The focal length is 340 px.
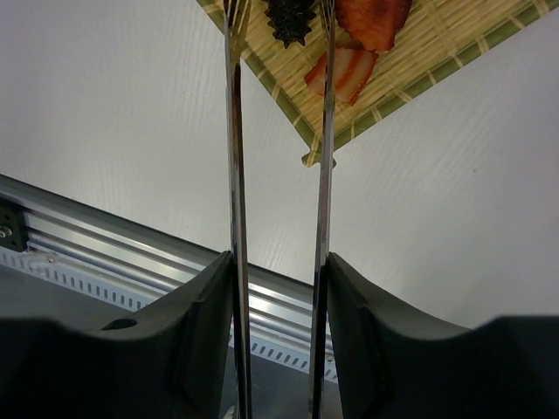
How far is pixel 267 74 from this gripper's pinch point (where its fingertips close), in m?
0.137

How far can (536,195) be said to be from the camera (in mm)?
253

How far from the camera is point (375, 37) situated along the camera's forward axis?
0.640 ft

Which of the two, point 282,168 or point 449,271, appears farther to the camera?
point 449,271

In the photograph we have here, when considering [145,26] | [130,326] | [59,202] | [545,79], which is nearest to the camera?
[130,326]

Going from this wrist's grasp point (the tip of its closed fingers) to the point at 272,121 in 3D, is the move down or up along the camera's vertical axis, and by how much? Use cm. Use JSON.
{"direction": "up", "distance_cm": 8.8}

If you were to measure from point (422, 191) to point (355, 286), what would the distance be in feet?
0.635

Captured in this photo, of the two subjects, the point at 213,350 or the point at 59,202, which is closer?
the point at 213,350

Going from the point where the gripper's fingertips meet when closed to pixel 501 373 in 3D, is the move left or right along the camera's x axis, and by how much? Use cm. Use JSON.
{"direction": "right", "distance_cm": 2.5}

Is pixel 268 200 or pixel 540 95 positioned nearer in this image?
pixel 540 95

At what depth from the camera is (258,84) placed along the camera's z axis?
9.54 inches

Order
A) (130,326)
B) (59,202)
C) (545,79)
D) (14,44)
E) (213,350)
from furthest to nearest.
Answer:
1. (59,202)
2. (14,44)
3. (545,79)
4. (213,350)
5. (130,326)

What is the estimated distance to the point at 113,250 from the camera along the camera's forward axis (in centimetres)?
37.9

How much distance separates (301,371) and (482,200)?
1.027 ft

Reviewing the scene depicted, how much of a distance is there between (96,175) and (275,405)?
41.7cm

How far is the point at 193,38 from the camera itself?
0.232m

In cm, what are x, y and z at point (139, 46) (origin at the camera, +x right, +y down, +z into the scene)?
(-10.3, -11.9, 24.2)

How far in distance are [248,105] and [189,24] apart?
0.065 metres

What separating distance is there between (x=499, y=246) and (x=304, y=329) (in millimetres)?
221

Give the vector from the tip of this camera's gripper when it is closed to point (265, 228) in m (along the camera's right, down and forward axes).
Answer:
(-0.015, -0.005, 0.171)

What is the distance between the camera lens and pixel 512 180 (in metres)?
0.250

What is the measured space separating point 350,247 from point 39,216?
0.333m

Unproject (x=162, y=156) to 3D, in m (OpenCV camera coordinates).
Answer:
(-0.104, -0.049, 0.294)

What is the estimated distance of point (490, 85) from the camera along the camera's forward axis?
215 mm

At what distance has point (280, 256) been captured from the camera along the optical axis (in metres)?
0.337

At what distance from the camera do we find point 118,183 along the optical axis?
321 millimetres

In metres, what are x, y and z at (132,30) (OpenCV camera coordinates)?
(-0.105, -0.128, 0.236)
